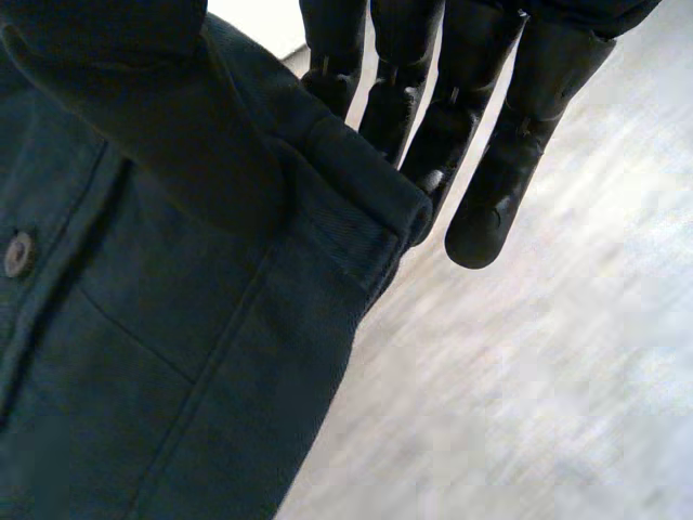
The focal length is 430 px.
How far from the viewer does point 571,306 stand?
1.897 ft

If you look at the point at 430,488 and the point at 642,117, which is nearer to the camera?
the point at 430,488

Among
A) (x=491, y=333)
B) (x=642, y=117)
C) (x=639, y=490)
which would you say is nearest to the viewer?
(x=639, y=490)

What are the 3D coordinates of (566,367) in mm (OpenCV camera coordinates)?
(283, 141, 535)

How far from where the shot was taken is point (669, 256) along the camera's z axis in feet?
1.956

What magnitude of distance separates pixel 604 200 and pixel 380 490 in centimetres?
53.7

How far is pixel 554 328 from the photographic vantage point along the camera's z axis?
1.850ft

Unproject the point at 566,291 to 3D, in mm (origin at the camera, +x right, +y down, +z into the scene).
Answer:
(311, 49, 590)

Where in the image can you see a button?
[16, 255]

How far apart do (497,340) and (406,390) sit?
0.139 meters

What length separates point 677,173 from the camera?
67.2 centimetres

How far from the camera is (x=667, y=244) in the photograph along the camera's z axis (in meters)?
0.606

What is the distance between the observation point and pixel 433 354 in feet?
1.853

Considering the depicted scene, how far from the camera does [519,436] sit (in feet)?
1.635

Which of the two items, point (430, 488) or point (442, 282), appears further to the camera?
point (442, 282)

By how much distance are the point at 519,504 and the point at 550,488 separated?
0.131ft

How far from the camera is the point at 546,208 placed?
66.7 cm

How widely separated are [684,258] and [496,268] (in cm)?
25.7
